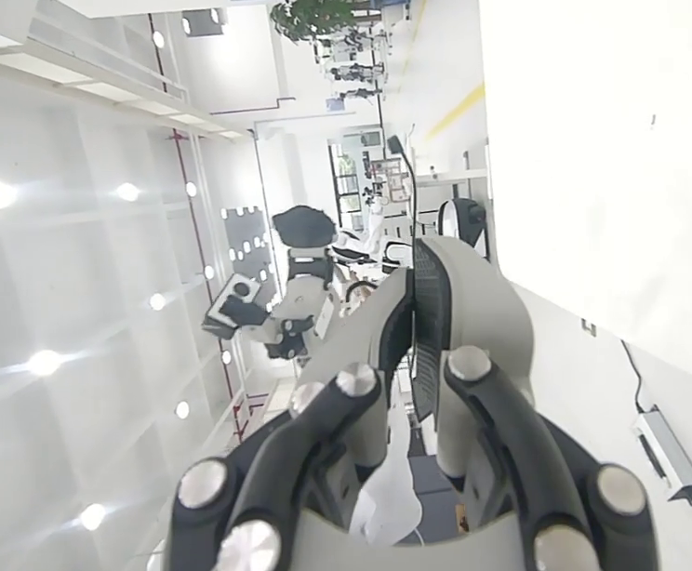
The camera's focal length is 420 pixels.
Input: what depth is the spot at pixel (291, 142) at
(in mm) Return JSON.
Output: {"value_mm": 7077}
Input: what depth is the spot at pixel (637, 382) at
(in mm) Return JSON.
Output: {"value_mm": 1449}
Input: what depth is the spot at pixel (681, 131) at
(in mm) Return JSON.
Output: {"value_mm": 275}
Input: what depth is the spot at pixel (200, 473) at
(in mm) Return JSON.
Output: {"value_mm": 80}
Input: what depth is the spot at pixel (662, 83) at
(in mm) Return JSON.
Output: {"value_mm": 288}
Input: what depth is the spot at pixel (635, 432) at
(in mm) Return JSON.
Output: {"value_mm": 1392}
